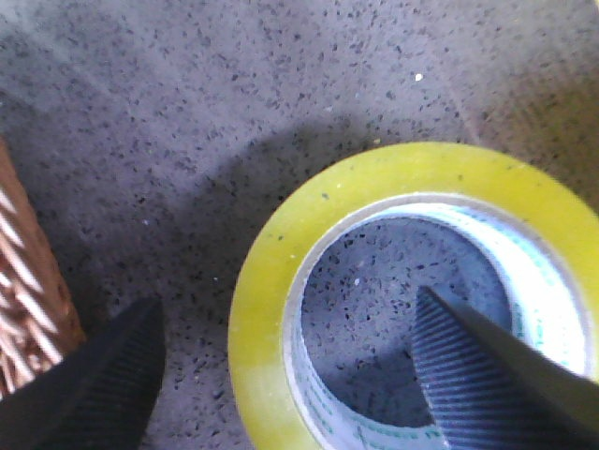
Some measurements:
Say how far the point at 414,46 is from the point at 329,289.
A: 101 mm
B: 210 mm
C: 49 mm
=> A
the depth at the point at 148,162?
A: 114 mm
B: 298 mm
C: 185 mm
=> C
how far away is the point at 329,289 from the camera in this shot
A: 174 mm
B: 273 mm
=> A
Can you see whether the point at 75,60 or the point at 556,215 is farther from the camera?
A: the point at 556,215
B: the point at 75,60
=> B
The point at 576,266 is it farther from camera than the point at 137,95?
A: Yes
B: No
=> B
